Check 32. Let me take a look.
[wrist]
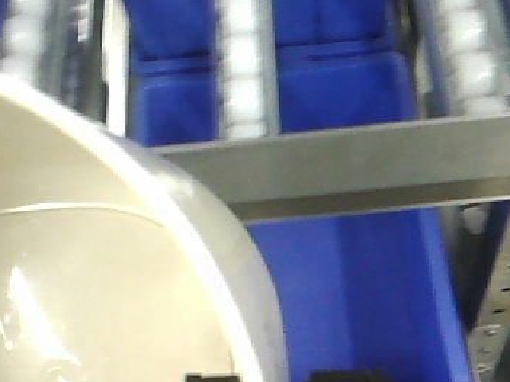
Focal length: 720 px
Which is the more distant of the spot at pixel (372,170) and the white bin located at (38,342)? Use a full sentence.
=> Of the spot at pixel (372,170) and the white bin located at (38,342), the one with the larger depth is the spot at pixel (372,170).
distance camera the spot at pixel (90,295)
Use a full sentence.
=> Along the camera's viewing axis, the spot at pixel (90,295) is 181 millimeters out.
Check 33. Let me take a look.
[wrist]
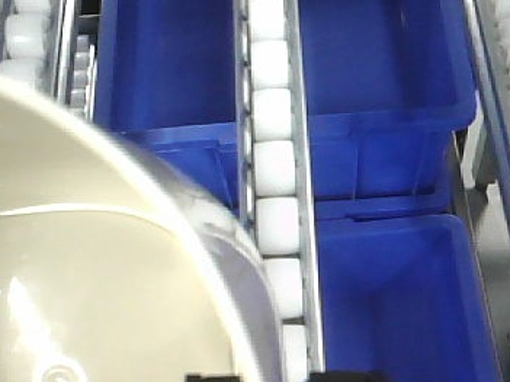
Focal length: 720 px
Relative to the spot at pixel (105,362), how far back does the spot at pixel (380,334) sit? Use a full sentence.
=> The depth gap between the spot at pixel (105,362) and the farther spot at pixel (380,334) is 649 millimeters.
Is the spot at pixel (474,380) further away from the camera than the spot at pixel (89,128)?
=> yes
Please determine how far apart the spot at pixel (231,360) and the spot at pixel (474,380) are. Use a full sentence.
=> A straight line from the spot at pixel (231,360) to the spot at pixel (474,380) would be 573 millimeters long.
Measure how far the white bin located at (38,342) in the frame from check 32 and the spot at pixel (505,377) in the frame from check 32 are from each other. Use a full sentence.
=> The distance from the white bin located at (38,342) in the frame from check 32 to the spot at pixel (505,377) in the frame from check 32 is 1157 millimeters.
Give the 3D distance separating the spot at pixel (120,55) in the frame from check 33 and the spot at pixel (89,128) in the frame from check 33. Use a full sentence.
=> The straight-line distance between the spot at pixel (120,55) in the frame from check 33 and the spot at pixel (89,128) in the frame from check 33 is 653 millimeters.
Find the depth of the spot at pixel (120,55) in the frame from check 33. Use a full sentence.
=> In camera coordinates, the spot at pixel (120,55) in the frame from check 33 has a depth of 742 millimeters.
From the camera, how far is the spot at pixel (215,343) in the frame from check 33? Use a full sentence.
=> From the lens, the spot at pixel (215,343) in the frame from check 33 is about 173 millimeters away.
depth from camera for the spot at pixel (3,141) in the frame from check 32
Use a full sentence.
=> Seen from the camera, the spot at pixel (3,141) in the frame from check 32 lies at a depth of 149 millimeters.
